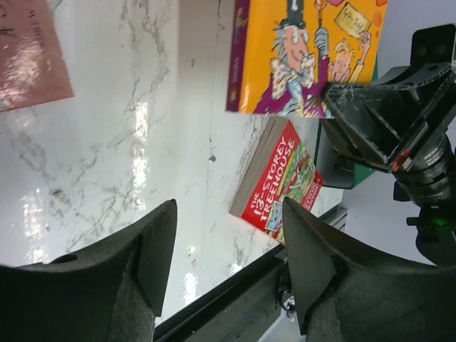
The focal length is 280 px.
Query: left/right distance from the fingertips to the orange-edged book @ (x=293, y=46)
A. 4.1 cm to the left B. 4.1 cm to the right
Result: B
Query: How far is the red book @ (x=33, y=74) laterally from where the fingertips are?
A. 10.0 cm to the right B. 10.0 cm to the left
Result: B
Query: In the direction the gripper is pointing, how far off is the orange-edged book @ (x=293, y=46)?
A. 90.3 cm B. 9.2 cm C. 19.6 cm D. 42.1 cm
Result: B
